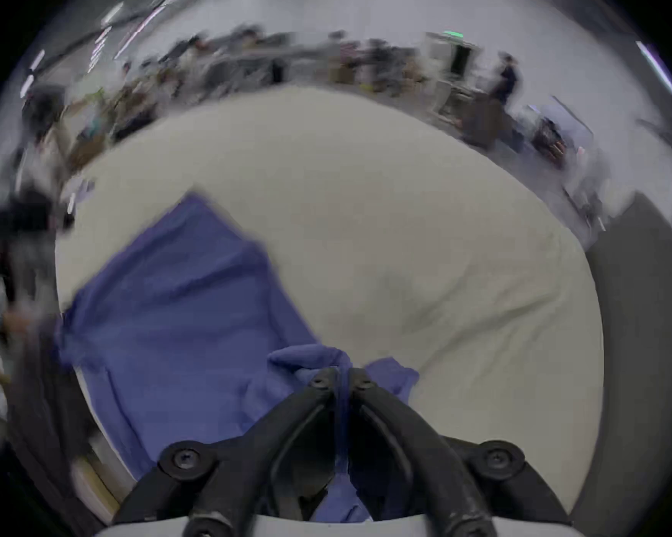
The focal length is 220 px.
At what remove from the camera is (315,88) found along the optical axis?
1.018 metres

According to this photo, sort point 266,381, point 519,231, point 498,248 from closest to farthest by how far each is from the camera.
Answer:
point 266,381
point 498,248
point 519,231

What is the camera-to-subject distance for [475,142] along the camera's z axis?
9.144 ft

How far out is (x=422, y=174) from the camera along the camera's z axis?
52.0 cm

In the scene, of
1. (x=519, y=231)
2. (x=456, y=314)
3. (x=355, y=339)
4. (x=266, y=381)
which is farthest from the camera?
(x=519, y=231)

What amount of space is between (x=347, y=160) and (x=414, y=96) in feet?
18.414

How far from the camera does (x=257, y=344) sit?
234 millimetres

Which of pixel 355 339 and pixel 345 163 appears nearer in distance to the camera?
pixel 355 339

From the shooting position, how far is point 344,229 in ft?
1.162

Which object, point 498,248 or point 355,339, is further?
point 498,248

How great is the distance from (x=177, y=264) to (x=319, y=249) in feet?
0.719

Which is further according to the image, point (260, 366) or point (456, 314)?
point (456, 314)

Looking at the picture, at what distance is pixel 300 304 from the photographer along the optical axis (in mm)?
269

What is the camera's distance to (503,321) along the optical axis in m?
0.299

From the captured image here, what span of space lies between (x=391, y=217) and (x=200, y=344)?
14.50 inches

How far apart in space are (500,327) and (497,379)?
0.090 meters

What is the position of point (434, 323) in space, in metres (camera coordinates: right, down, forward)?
(0.140, 0.076, 0.281)

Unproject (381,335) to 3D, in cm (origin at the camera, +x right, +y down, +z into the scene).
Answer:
(5.8, 8.4, 26.1)

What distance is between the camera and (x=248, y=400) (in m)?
0.193

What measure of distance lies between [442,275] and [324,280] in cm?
19.4

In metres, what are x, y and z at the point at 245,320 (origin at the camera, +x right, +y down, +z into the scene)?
(-0.110, 0.062, 0.244)

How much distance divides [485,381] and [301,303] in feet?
0.941

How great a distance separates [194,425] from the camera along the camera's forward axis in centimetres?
16.2
